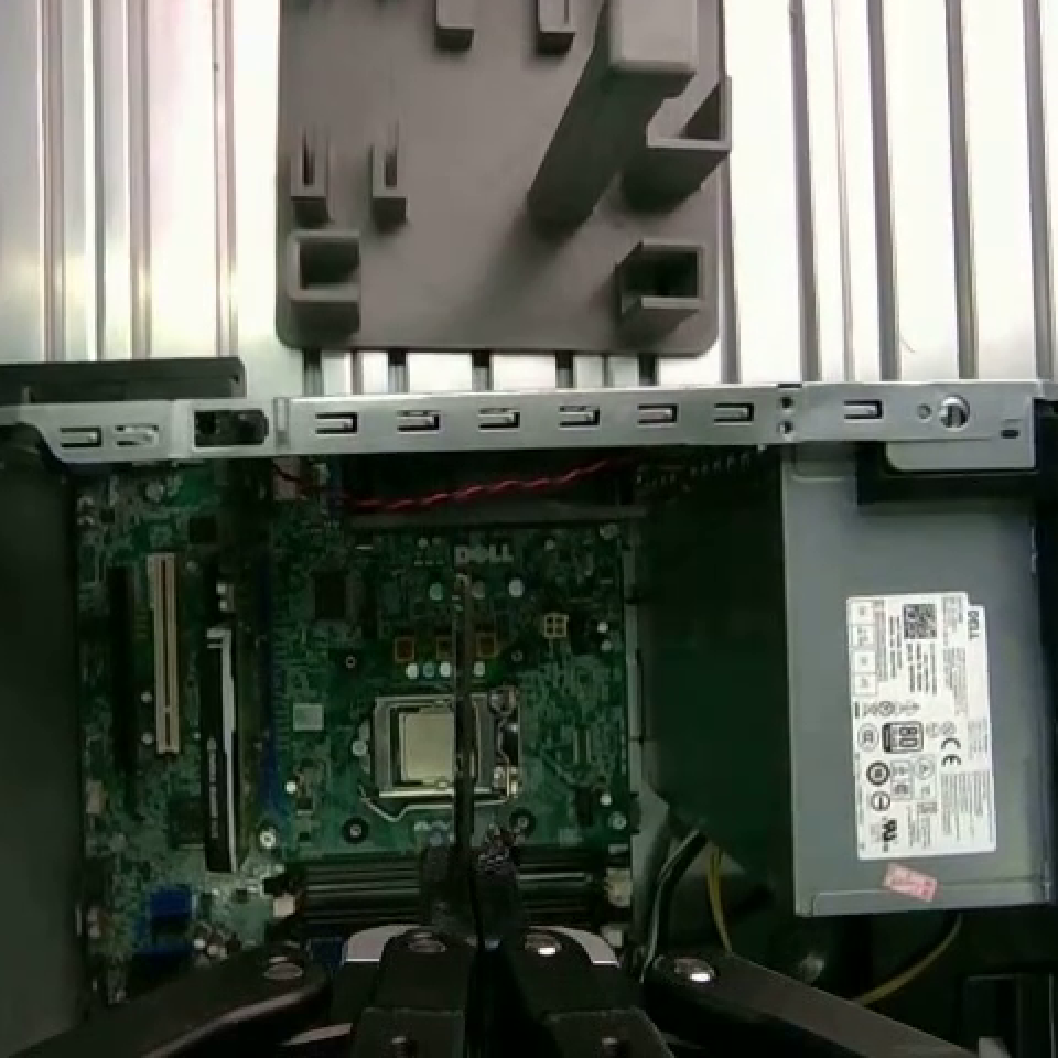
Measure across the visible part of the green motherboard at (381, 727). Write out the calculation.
Real span ≈ 24.2 cm
Endpoints: (85, 734), (627, 723)
Apparent span = √((627 − 85)² + (734 − 723)²) = 542 px
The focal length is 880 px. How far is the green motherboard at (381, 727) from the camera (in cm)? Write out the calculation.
Depth = focal length × real span ÷ apparent span = 880 × 24.2 ÷ 542 = 39.3 cm
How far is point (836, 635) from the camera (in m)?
0.26
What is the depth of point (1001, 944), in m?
0.27
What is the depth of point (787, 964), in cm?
40.7
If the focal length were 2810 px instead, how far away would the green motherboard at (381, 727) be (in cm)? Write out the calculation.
Depth = focal length × real span ÷ apparent span = 2810 × 24.2 ÷ 542 = 125.5 cm
